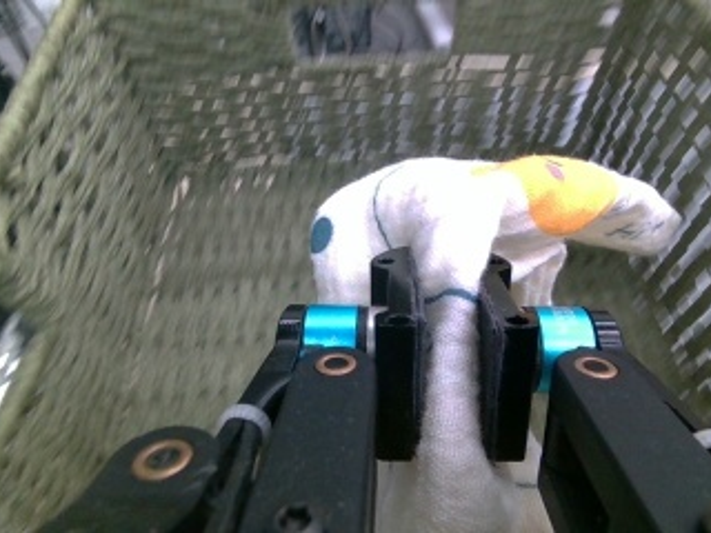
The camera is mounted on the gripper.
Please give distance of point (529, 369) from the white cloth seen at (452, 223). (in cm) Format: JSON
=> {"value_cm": 3.5}
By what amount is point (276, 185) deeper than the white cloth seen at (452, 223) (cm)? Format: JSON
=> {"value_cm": 19.8}
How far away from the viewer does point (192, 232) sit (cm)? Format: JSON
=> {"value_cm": 28.0}
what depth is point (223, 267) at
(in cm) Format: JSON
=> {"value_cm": 26.2}
